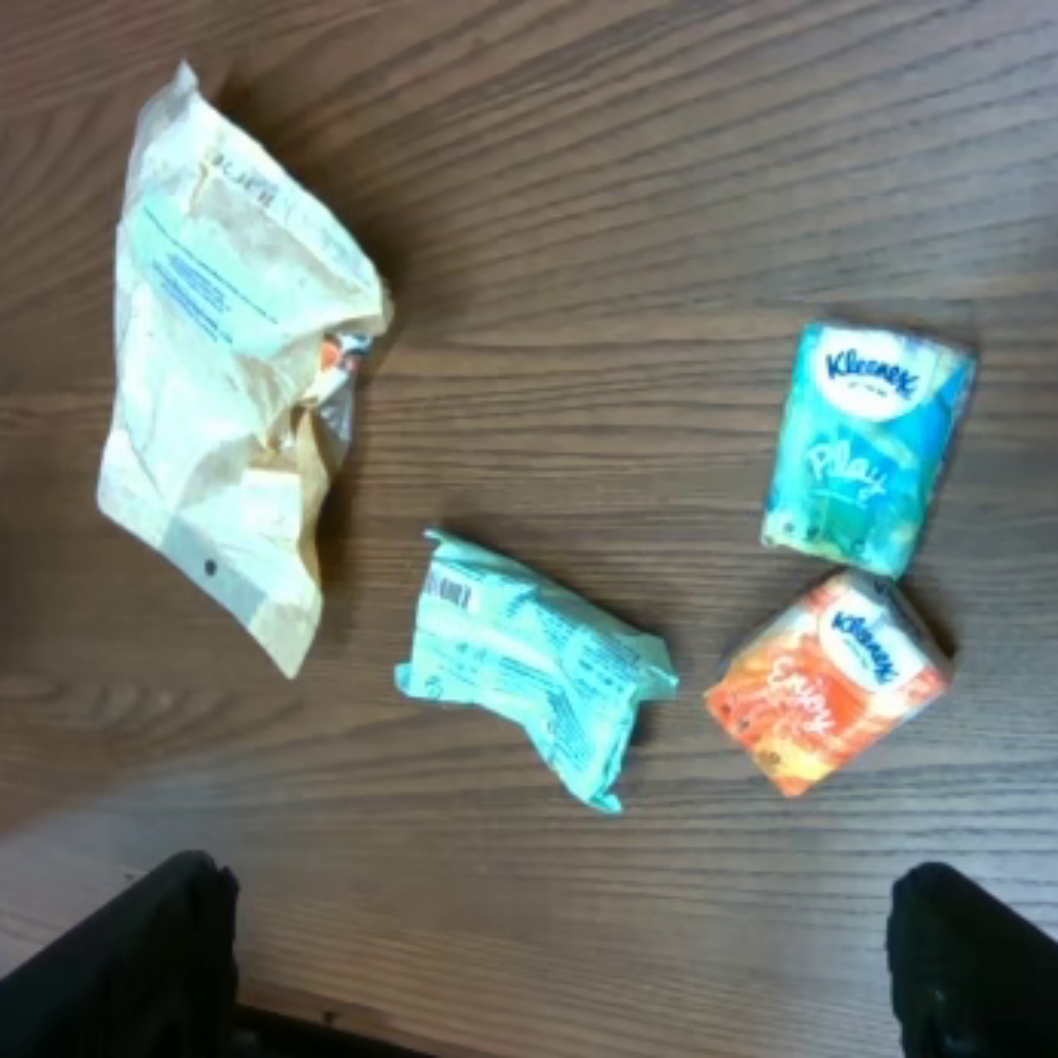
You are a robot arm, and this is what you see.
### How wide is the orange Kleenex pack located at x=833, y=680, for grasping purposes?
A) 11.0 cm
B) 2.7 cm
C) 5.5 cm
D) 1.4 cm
C

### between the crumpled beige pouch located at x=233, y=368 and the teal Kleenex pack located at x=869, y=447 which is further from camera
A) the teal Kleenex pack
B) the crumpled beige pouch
B

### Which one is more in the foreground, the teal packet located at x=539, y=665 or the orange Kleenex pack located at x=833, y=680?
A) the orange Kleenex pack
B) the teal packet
A

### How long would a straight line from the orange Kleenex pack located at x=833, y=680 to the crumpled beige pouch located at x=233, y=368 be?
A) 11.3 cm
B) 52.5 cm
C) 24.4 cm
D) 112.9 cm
C

